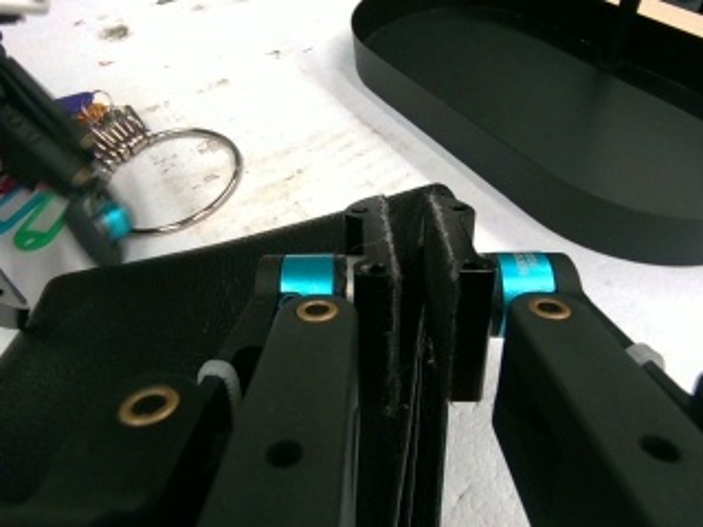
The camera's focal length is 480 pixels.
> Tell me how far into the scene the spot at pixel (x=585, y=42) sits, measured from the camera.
Looks like 326 mm.
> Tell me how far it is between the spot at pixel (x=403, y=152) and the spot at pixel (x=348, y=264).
It's about 197 mm.
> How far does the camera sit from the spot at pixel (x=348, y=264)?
89 mm from the camera.
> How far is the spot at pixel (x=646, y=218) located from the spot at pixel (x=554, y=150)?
86 mm or so.
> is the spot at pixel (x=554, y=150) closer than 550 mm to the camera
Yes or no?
Yes
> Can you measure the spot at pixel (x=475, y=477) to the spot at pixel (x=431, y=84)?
I'd say 247 mm.
